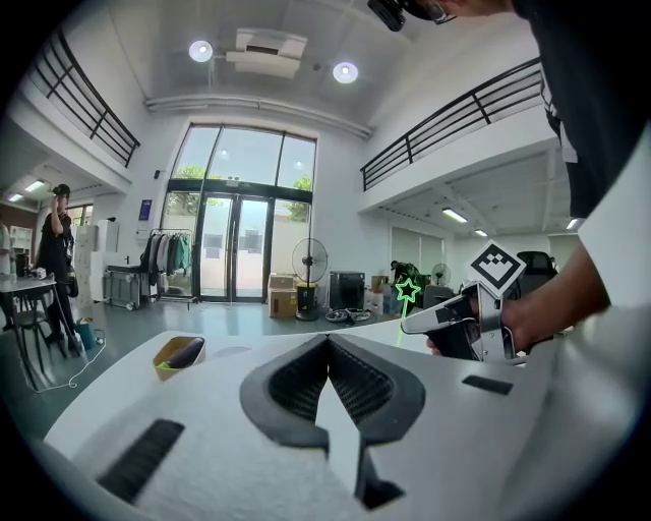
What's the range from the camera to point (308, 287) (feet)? 10.1 feet.
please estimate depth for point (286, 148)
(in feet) 12.1 feet.
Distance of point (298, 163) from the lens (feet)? 12.6 feet.
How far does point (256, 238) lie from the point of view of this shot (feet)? 11.4 feet.
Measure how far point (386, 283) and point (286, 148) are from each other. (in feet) 16.0 feet.
